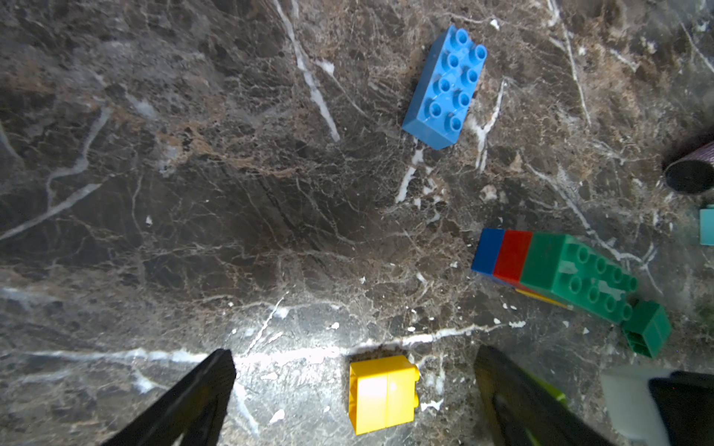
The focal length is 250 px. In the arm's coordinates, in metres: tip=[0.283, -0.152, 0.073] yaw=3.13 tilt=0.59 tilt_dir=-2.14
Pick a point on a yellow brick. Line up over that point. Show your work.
Yellow brick: pixel (383, 380)
Where the gripper would land: (317, 306)
Gap right in the picture ≈ 0.036 m
Gap up in the picture ≈ -0.040 m
Picture right, in the arm's axes = (cos(yaw), sin(yaw)) = (cos(3.13), sin(3.13)) = (-1.000, 0.012)
Picture up, in the arm's axes = (-sin(yaw), cos(yaw)) = (-0.012, -1.000)
Move = gap right × picture right + gap up × picture up = 0.036 × (-1.000, 0.012) + (-0.040) × (-0.012, -1.000) = (-0.036, 0.040) m
Target = tip + move = (0.283, -0.152) + (-0.036, 0.040) = (0.247, -0.112) m
Distance to move = √((-0.036)² + 0.040²) = 0.054 m
Lined up before moving (within 0.02 m)? 0.054 ≥ 0.02, so no
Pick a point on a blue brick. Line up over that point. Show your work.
Blue brick: pixel (437, 110)
Where the gripper would land: (317, 306)
Gap right in the picture ≈ 0.069 m
Gap up in the picture ≈ 0.112 m
Picture right, in the arm's axes = (cos(yaw), sin(yaw)) = (cos(3.13), sin(3.13)) = (-1.000, 0.012)
Picture up, in the arm's axes = (-sin(yaw), cos(yaw)) = (-0.012, -1.000)
Move = gap right × picture right + gap up × picture up = 0.069 × (-1.000, 0.012) + 0.112 × (-0.012, -1.000) = (-0.070, -0.111) m
Target = tip + move = (0.283, -0.152) + (-0.070, -0.111) = (0.213, -0.263) m
Distance to move = √((-0.070)² + (-0.111)²) = 0.131 m
Lined up before moving (within 0.02 m)? 0.131 ≥ 0.02, so no
